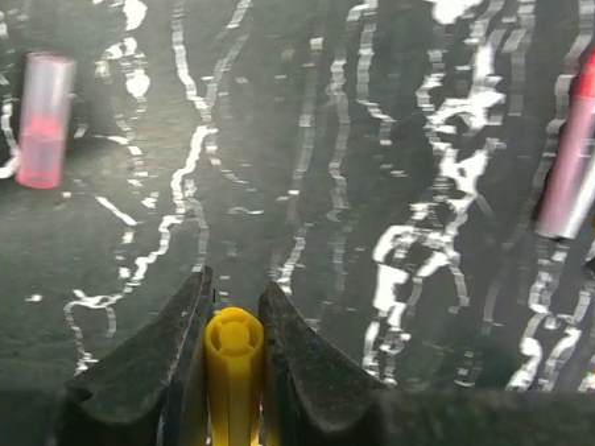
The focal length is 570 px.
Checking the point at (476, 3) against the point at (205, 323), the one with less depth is the point at (205, 323).
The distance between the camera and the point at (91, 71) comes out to 17.0 cm.
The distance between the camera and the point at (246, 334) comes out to 11.2 cm.
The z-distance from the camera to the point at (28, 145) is 16.3 cm.
